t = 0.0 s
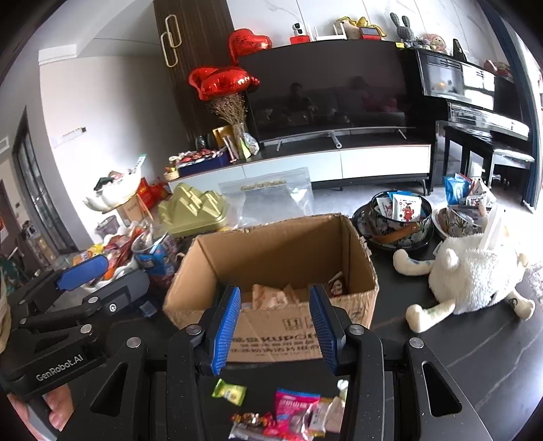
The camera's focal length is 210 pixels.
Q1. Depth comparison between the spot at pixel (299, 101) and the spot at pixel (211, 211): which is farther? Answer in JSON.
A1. {"value": "spot at pixel (299, 101)"}

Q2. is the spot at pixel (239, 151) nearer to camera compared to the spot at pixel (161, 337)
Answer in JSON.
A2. {"value": false}

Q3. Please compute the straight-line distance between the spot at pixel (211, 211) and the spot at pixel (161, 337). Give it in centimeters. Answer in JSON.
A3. {"value_cm": 29.6}

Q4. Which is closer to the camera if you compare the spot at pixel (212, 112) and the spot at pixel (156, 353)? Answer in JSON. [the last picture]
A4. {"value": "spot at pixel (156, 353)"}

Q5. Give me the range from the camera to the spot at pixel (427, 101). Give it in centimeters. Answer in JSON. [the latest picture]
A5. {"value_cm": 88.5}

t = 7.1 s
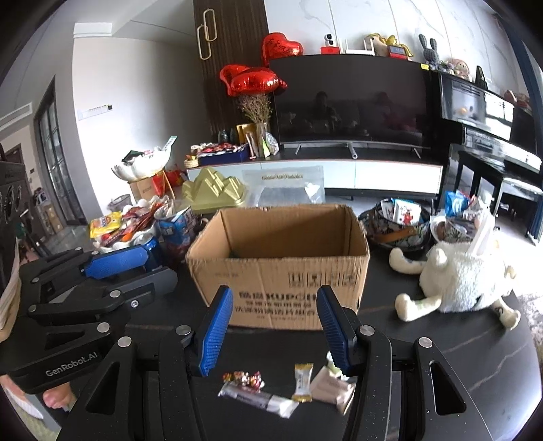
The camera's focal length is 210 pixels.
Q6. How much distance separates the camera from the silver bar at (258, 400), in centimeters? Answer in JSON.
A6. {"value_cm": 20.3}

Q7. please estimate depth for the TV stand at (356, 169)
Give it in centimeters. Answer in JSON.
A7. {"value_cm": 122.7}

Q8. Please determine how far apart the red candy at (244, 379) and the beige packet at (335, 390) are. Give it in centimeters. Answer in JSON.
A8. {"value_cm": 12.0}

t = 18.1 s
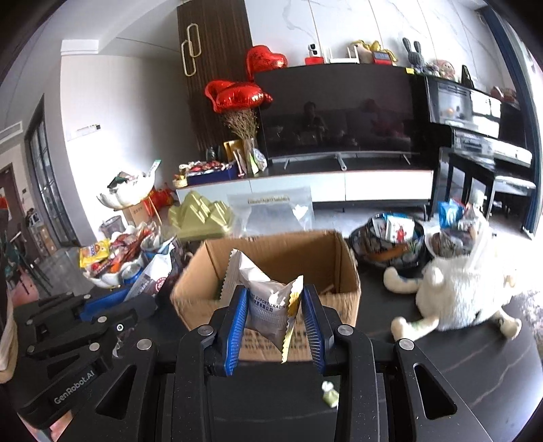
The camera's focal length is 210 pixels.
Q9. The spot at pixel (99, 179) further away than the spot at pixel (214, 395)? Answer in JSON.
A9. {"value": true}

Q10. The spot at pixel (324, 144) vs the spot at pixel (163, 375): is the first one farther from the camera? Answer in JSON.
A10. {"value": true}

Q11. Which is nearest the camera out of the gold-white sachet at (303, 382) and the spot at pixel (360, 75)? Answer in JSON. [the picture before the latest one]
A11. {"value": "gold-white sachet at (303, 382)"}

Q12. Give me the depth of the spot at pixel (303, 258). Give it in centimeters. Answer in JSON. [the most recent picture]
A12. {"value_cm": 34.9}

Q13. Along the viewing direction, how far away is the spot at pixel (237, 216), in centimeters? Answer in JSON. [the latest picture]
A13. {"value_cm": 49.9}

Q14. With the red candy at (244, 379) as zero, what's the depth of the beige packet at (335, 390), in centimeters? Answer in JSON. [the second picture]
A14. {"value_cm": -3.6}

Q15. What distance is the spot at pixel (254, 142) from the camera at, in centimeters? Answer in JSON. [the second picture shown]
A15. {"value_cm": 144.4}

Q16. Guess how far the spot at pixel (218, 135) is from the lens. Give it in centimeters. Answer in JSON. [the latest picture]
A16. {"value_cm": 158.3}

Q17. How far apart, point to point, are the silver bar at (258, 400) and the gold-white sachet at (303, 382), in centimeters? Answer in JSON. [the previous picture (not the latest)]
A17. {"value_cm": 6.5}

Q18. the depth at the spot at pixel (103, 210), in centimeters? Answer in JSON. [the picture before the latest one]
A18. {"value_cm": 164.4}

